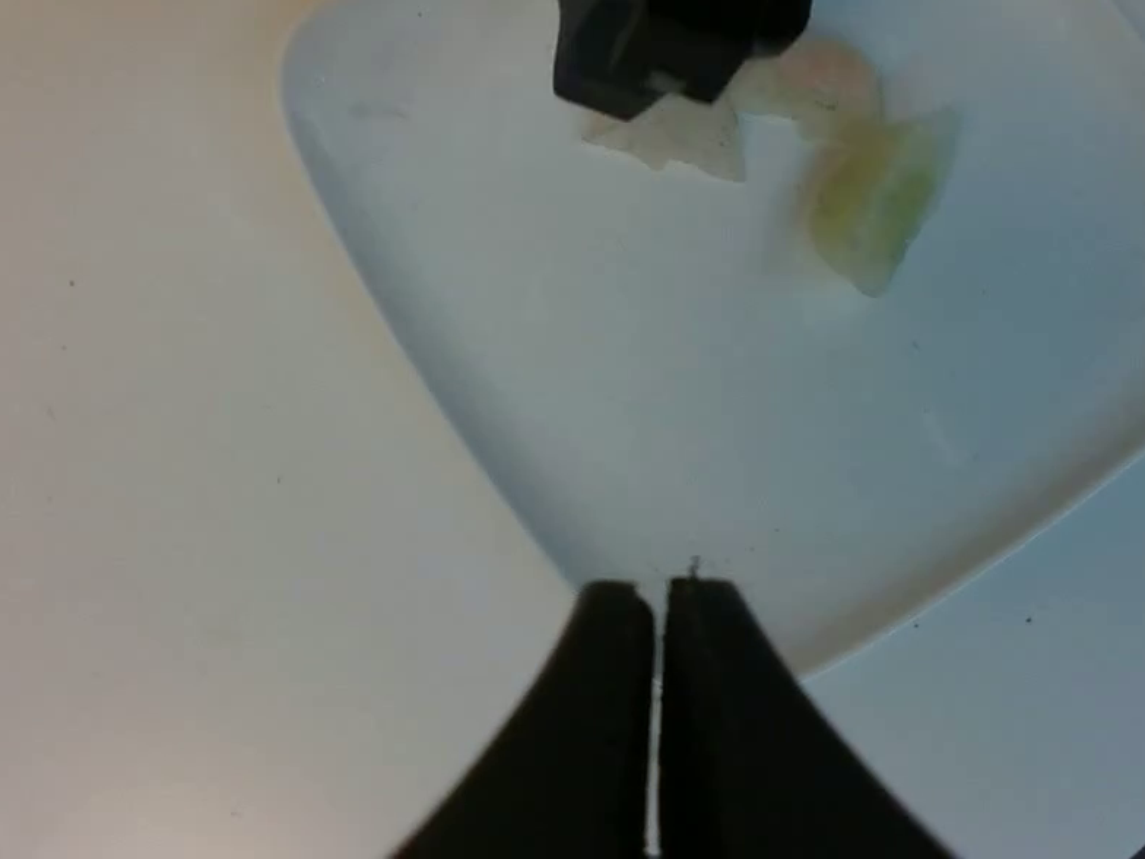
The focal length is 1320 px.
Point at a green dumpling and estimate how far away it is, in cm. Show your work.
Position in the image: (877, 193)
Edges: (815, 157), (928, 213)
Size in pixels = √((928 − 815)² + (213 − 157)²) = 126 px
True size ≈ 3.6 cm
Depth = focal length × true size / size in pixels = 1320 × 3.6 / 126 = 37.7 cm
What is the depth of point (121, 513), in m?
0.347
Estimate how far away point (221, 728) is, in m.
0.339
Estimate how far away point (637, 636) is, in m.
0.102
